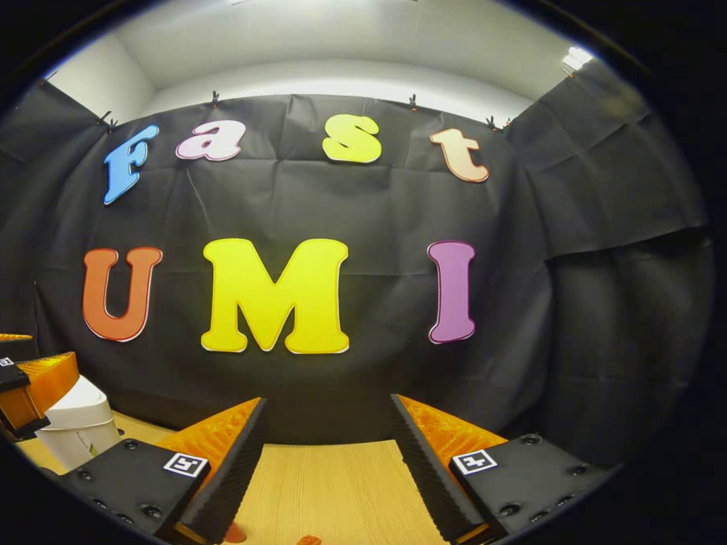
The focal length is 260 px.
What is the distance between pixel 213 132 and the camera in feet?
1.994

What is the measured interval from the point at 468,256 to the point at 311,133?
635 mm

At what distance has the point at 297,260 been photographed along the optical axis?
564 mm

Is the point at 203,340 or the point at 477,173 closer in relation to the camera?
the point at 203,340

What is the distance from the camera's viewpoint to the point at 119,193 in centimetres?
45.1

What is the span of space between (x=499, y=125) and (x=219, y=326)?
1.568 meters

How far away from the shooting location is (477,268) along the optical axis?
702 mm

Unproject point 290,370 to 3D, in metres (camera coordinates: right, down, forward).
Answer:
(-0.157, 0.249, 0.519)

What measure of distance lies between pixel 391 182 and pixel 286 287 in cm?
46.6

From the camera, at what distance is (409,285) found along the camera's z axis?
0.619 metres

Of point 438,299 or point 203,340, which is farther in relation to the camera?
point 438,299

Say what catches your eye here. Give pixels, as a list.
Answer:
- small orange scrap (310, 542)
- bin (79, 423)
- pop can (233, 535)

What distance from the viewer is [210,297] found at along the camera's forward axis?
50.2cm

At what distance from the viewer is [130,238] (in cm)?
46.4

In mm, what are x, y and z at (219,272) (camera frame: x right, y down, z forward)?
(-322, -4, 514)

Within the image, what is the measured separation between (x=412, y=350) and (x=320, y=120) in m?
0.852

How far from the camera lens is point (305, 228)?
59.5 cm

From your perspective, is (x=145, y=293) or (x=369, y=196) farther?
(x=369, y=196)
